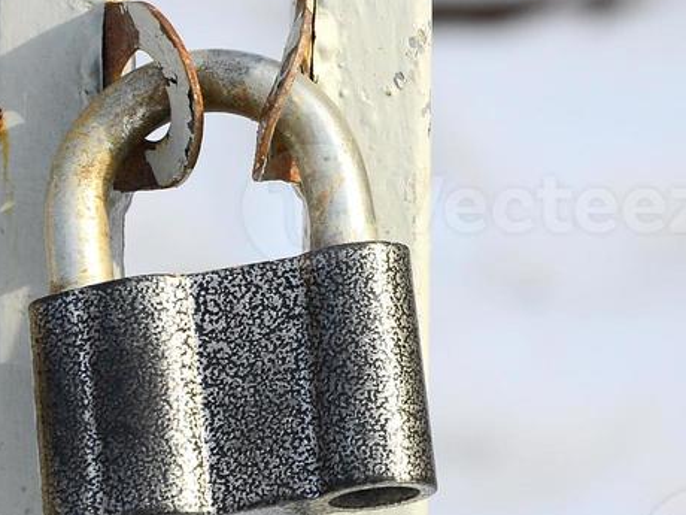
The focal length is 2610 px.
[INFO] required jaw opening for the padlock shackle at (151, 111) (m): 0.07
[INFO] viewer distance to the padlock shackle at (151, 111) (m): 0.56
